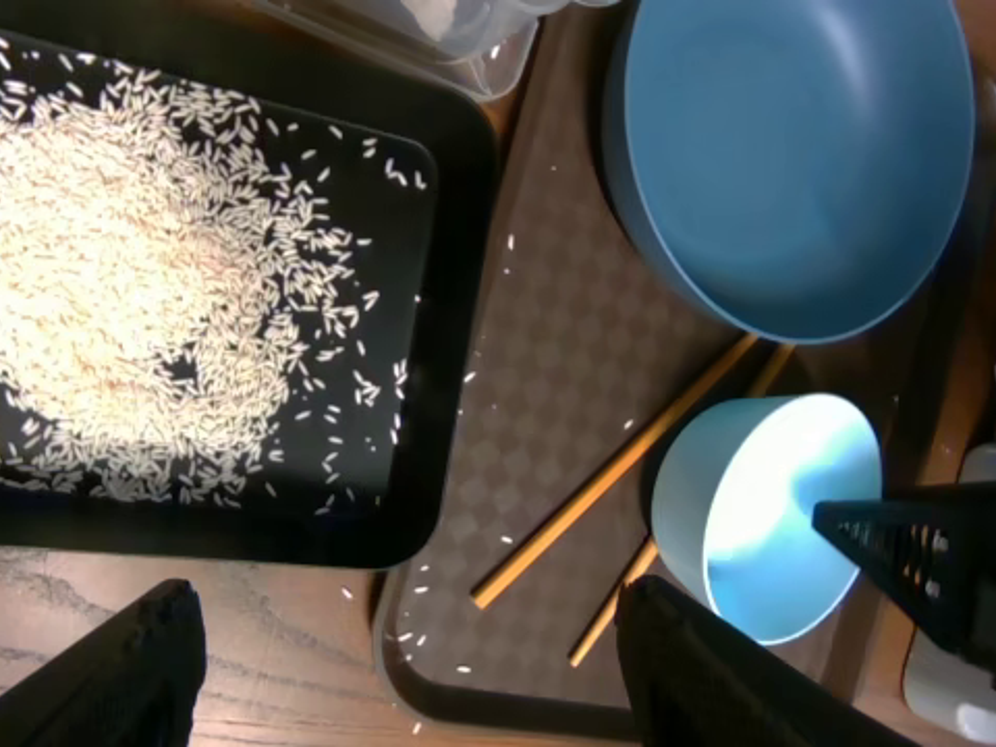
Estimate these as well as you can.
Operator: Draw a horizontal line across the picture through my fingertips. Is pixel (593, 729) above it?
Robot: No
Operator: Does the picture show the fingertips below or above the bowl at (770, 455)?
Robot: Below
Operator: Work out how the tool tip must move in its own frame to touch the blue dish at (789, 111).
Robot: 20.1 cm to the right, 4.3 cm up and 30.4 cm forward
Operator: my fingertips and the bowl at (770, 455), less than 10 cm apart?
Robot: No
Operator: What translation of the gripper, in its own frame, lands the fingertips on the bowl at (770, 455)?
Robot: 18.8 cm to the right, 11.6 cm down and 22.1 cm forward
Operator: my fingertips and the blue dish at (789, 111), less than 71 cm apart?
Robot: Yes
